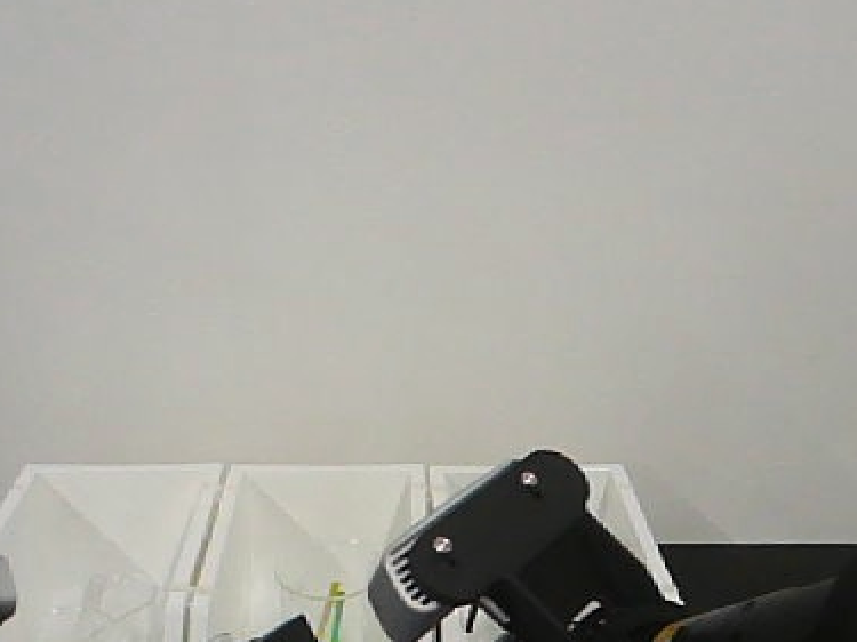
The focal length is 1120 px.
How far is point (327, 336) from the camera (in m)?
0.908
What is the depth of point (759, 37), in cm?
82.3
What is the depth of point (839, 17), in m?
0.815
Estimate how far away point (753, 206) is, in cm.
87.0
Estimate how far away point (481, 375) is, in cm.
92.4
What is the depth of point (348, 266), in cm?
88.5
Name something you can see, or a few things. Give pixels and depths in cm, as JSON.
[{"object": "glass beakers in left bin", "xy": [124, 592], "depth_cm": 89.9}]
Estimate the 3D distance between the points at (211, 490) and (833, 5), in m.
0.581
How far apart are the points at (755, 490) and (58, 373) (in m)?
0.594
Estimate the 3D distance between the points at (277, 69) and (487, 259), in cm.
21.3
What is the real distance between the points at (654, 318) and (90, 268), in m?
0.447
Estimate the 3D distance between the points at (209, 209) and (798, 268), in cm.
46.6
